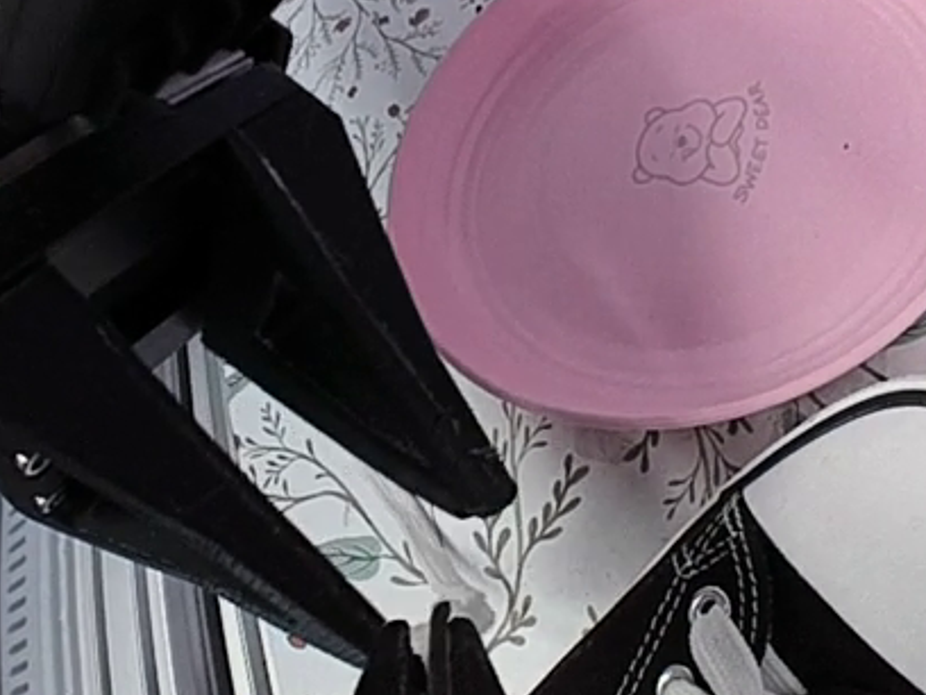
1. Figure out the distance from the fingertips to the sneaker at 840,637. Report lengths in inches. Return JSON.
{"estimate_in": 3.2}
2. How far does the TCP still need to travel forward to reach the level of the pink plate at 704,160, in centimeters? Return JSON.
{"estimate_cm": 15.3}
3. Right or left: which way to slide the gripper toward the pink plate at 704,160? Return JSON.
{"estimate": "right"}
